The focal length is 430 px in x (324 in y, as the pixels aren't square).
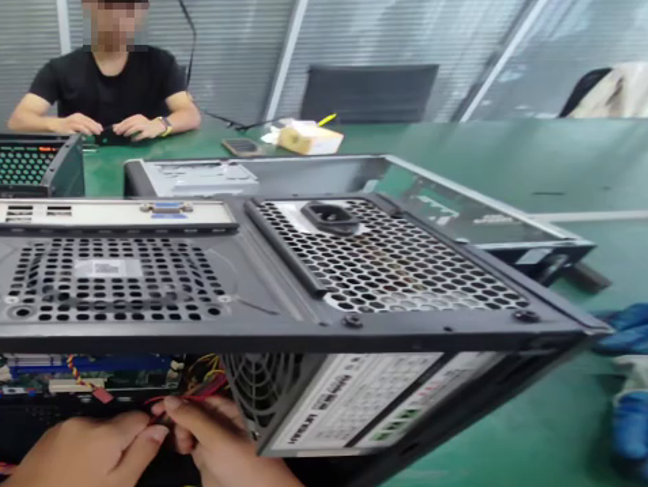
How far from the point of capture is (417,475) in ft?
1.321

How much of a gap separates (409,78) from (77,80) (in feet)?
3.709

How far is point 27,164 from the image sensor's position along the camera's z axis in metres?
0.687

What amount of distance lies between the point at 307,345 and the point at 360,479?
192 mm

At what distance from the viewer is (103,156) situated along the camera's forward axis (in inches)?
46.78

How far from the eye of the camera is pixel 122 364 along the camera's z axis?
324mm

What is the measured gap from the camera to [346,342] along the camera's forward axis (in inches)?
6.61

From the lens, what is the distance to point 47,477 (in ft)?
0.658

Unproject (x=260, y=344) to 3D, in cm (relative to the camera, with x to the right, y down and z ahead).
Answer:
(-1.7, 4.5, 15.5)

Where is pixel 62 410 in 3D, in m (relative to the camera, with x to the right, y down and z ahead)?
(-0.223, 0.200, 0.327)

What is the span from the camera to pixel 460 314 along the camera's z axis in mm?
198

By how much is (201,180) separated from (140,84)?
41.98 inches

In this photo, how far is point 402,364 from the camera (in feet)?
0.648

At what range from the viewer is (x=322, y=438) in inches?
9.23

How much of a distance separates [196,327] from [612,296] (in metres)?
0.807

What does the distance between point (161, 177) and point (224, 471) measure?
490 millimetres

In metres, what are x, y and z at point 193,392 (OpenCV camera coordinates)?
(-0.084, 0.146, 0.308)
